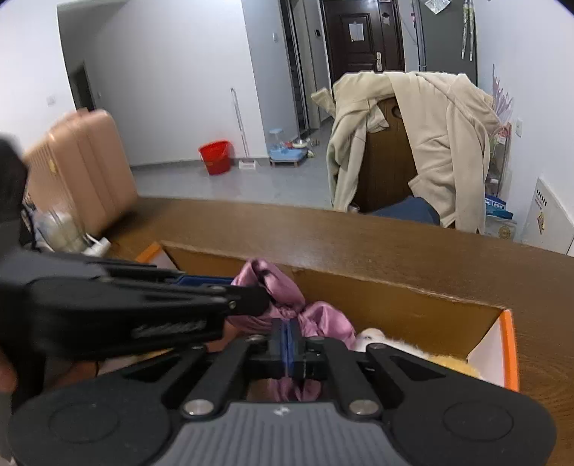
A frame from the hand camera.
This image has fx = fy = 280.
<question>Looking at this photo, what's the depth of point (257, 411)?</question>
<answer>0.051 m</answer>
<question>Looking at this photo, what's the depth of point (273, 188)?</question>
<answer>2.328 m</answer>
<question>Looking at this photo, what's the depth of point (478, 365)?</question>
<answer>0.161 m</answer>
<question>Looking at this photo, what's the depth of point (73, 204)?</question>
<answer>0.398 m</answer>
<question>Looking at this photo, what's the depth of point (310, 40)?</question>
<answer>3.300 m</answer>
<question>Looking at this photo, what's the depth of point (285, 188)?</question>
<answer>2.296 m</answer>
